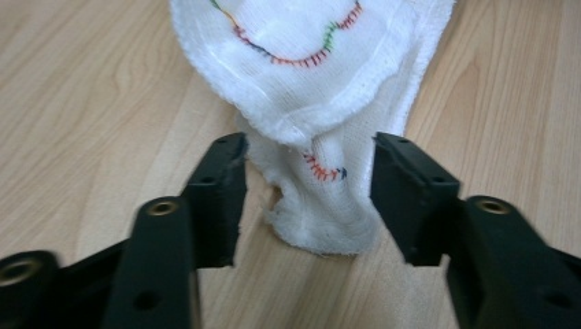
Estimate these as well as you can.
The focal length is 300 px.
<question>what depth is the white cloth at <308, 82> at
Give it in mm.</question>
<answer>roughly 116 millimetres</answer>
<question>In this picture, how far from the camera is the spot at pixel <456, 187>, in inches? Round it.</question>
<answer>roughly 3 inches</answer>
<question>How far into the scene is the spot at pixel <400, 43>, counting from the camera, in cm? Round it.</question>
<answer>roughly 13 centimetres</answer>
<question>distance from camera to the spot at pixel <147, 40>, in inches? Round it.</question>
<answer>roughly 6 inches</answer>
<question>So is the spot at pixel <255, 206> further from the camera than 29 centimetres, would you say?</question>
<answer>no</answer>
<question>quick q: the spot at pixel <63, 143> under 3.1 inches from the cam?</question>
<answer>no</answer>
